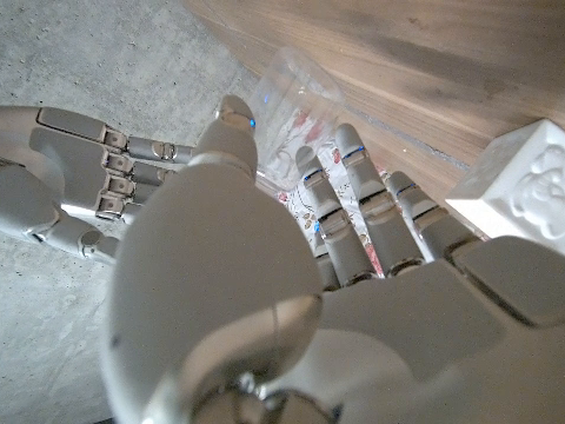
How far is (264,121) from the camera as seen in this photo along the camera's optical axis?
13.6 cm

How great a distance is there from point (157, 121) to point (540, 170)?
79.2 cm

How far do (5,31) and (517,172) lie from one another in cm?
79.9

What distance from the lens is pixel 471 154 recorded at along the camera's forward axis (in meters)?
0.222

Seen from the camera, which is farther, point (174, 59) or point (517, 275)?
point (174, 59)

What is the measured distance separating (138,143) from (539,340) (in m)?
0.317

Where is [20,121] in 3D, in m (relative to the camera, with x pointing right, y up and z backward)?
(-0.218, 0.069, -0.244)

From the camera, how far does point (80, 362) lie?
1042mm

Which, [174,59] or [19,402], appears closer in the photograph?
[174,59]

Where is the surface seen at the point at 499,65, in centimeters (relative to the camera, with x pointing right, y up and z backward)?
(11.0, 6.8, -12.4)

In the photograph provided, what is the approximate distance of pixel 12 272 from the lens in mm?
760

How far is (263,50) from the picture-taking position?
44.5 cm

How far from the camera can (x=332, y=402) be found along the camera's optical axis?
4.9cm

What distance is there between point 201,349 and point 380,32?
202 millimetres

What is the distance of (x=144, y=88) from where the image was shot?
26.86 inches

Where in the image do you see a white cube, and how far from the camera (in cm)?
(539, 186), 12.8 cm

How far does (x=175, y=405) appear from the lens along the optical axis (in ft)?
0.134

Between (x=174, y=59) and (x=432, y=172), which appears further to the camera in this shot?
(x=174, y=59)
